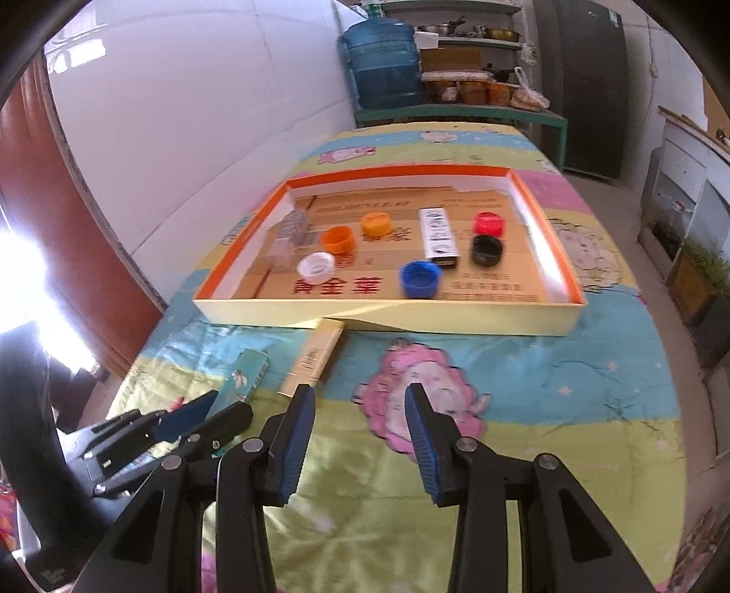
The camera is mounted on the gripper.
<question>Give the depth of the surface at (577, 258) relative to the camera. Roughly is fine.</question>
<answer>204 millimetres.</answer>
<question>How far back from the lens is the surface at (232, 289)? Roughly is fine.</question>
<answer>256 millimetres.</answer>
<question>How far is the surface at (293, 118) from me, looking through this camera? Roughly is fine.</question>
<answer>488 millimetres.</answer>
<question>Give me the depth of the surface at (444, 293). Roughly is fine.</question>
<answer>205 millimetres.</answer>
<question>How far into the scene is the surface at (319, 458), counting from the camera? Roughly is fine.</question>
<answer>143 millimetres.</answer>
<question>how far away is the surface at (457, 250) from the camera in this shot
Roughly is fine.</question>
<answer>232 millimetres.</answer>
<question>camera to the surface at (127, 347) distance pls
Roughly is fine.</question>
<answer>231 millimetres.</answer>
